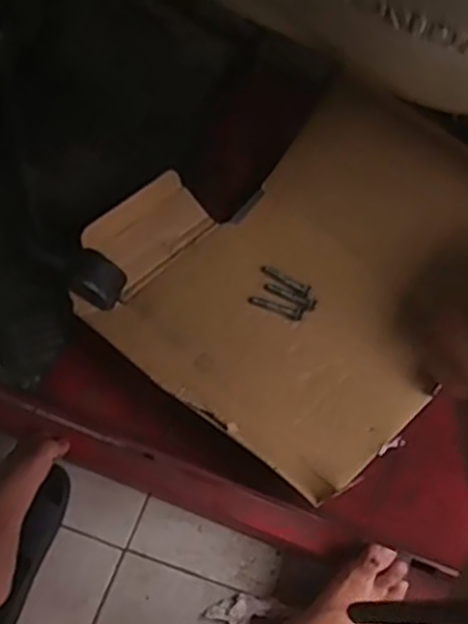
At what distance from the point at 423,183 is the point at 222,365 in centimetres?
19.4

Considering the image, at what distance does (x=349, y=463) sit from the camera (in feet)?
1.58

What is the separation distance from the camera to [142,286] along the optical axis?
0.56 metres

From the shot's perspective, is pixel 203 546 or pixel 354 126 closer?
pixel 354 126

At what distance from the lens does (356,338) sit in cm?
53.5

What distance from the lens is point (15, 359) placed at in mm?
537

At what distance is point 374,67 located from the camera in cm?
36.2

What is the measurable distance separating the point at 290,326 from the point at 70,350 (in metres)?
0.16

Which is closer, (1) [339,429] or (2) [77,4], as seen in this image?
(1) [339,429]

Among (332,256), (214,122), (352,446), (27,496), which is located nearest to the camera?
(352,446)

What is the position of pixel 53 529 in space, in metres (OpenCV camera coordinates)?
(-0.225, 0.272, 0.913)

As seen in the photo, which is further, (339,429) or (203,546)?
(203,546)

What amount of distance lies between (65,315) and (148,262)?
0.08 m

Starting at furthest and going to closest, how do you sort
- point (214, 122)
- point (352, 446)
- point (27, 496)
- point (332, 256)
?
point (27, 496) → point (214, 122) → point (332, 256) → point (352, 446)

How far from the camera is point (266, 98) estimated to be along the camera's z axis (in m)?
0.65

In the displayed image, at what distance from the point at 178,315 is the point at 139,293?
0.112ft

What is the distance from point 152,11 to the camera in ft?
2.32

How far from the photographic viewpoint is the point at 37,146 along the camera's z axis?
0.59 meters

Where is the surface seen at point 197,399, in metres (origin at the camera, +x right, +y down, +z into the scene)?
(-0.024, 0.059, 0.491)

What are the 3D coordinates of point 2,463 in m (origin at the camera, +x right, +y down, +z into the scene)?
(-0.290, 0.190, 0.922)

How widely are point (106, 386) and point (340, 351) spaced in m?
0.17

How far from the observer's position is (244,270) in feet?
1.87

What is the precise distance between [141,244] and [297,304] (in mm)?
128
